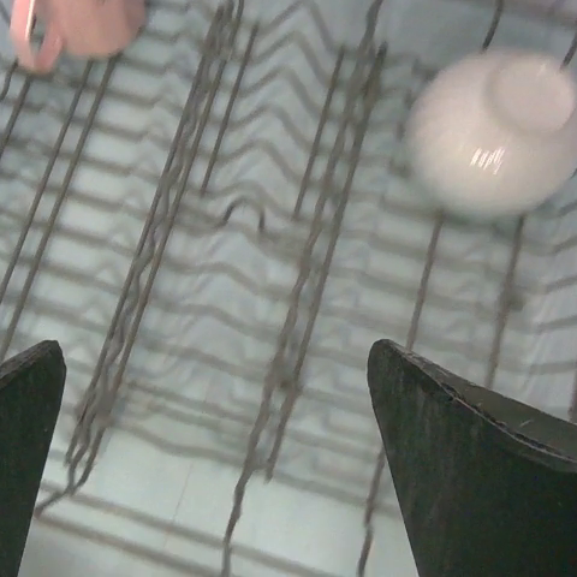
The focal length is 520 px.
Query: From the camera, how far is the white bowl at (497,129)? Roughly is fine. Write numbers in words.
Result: three hundred seventeen millimetres
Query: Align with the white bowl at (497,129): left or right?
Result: right
